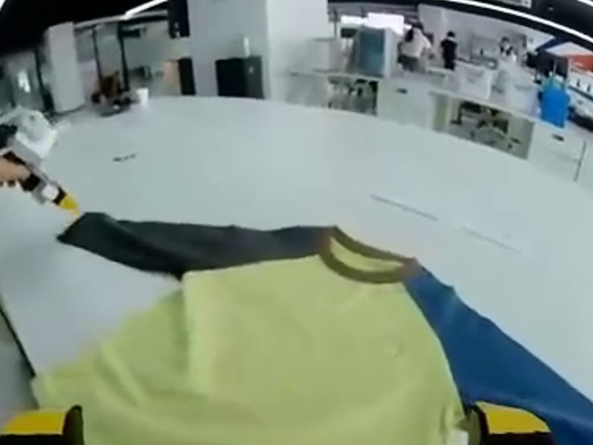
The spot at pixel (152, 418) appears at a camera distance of 0.232m.
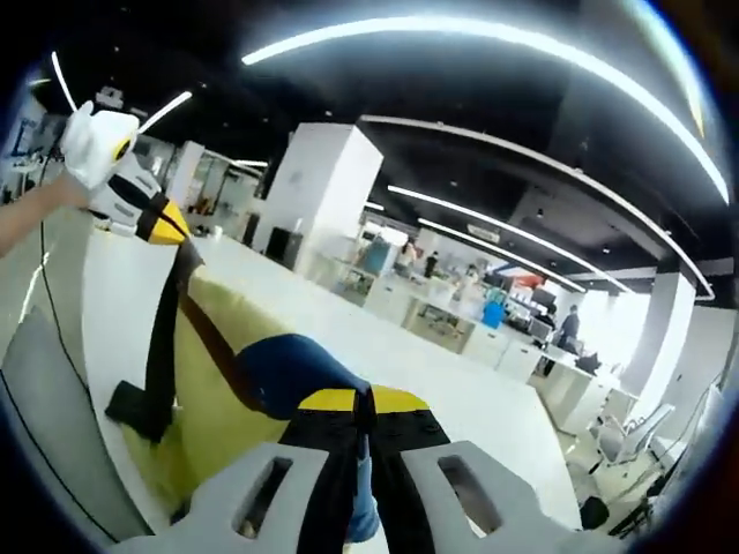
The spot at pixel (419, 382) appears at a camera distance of 0.683m.
